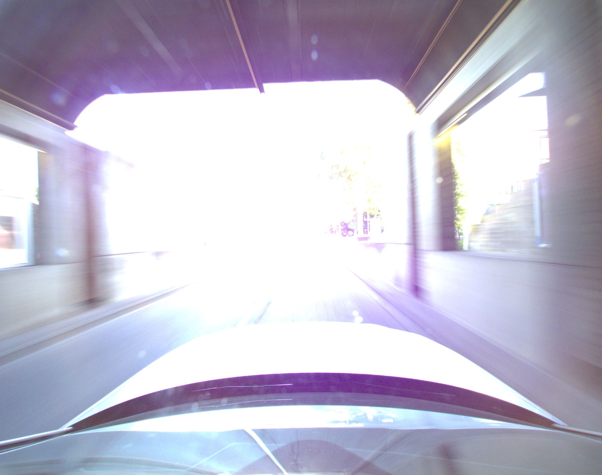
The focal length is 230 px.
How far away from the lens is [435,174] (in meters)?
4.25

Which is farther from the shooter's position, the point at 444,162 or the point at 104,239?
the point at 104,239

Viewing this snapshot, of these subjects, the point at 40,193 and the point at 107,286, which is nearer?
the point at 40,193

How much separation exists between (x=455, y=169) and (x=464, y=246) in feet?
4.72

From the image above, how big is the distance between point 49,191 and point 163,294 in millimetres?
3505

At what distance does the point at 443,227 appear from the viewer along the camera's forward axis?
4216mm

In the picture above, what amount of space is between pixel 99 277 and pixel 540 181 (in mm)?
8044

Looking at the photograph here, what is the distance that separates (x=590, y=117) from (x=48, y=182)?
7.71 metres

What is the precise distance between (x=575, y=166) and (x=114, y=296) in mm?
8302

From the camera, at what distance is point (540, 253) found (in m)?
2.24

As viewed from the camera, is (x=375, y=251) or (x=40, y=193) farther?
(x=375, y=251)

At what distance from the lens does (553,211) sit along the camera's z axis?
2138 mm

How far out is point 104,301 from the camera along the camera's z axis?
5416 mm

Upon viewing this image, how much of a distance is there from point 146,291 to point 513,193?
8.44m

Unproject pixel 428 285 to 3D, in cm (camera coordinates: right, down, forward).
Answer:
(242, 96, 442)

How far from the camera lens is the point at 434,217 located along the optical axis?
14.0ft

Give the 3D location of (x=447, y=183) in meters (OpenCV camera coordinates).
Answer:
(2.66, -0.97, 4.22)

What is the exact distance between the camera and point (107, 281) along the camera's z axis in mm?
5429

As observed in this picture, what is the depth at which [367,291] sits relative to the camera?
656 cm

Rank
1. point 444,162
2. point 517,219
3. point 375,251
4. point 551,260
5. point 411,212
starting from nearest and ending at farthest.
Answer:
1. point 551,260
2. point 517,219
3. point 444,162
4. point 411,212
5. point 375,251

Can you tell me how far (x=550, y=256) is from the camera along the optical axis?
216 centimetres

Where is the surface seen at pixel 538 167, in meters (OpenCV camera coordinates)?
(2.30, -0.67, 2.23)

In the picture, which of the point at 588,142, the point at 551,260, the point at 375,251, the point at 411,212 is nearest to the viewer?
the point at 588,142
